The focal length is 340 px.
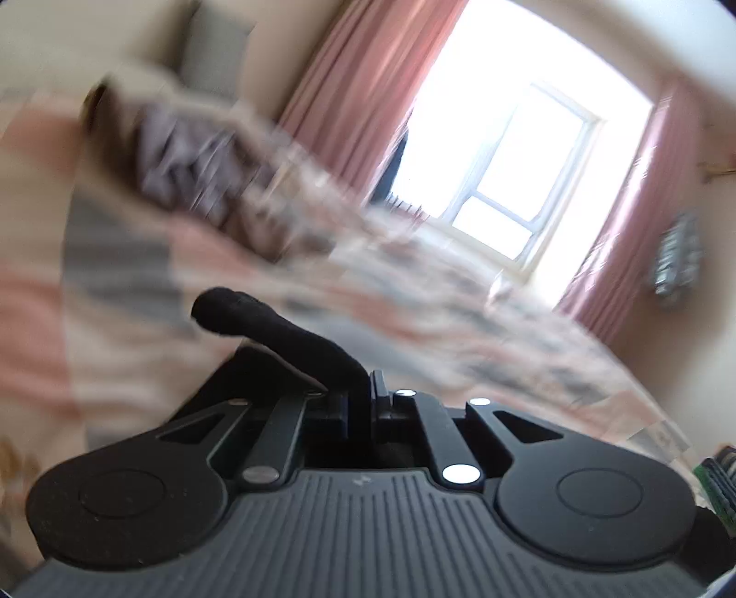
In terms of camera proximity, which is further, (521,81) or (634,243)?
(521,81)

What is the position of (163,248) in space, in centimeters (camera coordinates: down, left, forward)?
(-4.6, 20.9, 31.6)

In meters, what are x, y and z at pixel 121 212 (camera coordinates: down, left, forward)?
(-0.085, 0.256, 0.292)

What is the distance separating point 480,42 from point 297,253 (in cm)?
286.9

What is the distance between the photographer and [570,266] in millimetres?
2132

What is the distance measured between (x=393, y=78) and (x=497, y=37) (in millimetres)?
1353

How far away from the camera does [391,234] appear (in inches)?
44.73

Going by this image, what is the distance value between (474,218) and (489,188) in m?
0.296

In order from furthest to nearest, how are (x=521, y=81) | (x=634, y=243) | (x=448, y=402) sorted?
(x=521, y=81) > (x=634, y=243) > (x=448, y=402)

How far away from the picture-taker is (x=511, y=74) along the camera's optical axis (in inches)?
91.52

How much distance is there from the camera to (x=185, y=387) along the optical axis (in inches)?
8.72

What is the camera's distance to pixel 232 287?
0.350 metres

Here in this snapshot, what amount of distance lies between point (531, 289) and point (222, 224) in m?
2.722

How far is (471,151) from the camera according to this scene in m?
2.600

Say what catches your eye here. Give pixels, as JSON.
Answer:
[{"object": "bright window", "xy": [514, 138]}, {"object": "black garment", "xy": [270, 329]}]

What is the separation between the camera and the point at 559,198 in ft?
8.449

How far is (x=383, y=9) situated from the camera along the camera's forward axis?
1.598m

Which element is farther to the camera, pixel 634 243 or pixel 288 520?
pixel 634 243
